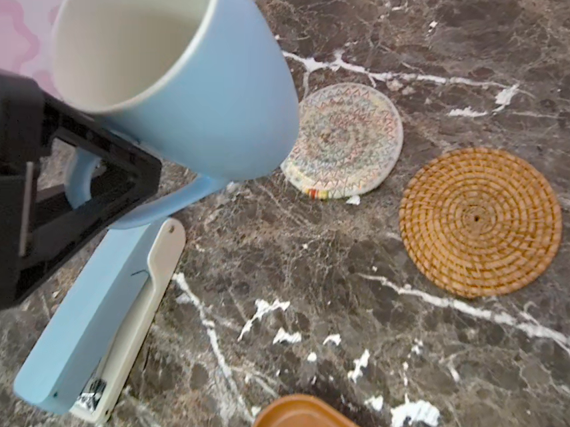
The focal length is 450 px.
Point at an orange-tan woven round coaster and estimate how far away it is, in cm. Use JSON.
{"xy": [480, 216], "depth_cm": 31.6}
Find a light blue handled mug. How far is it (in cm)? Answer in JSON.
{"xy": [138, 13], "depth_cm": 21.1}
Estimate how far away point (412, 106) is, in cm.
37.5
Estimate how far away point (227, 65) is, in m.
0.169
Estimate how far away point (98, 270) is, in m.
0.328
